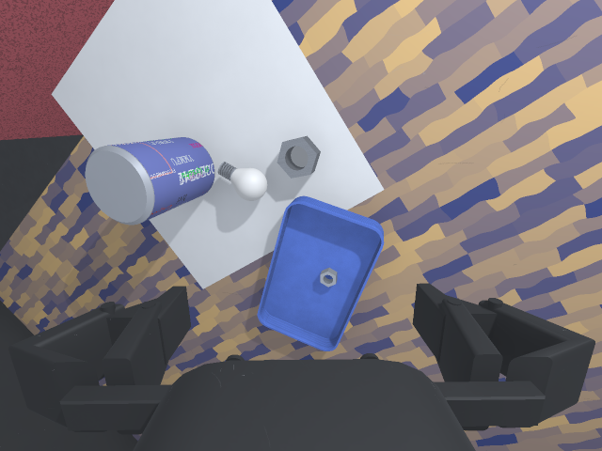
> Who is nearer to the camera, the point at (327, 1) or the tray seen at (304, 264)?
the point at (327, 1)
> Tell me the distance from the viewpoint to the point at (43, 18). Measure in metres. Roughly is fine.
0.55 metres
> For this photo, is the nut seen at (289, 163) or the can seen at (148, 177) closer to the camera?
the can
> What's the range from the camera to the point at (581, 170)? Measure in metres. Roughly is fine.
0.25 metres
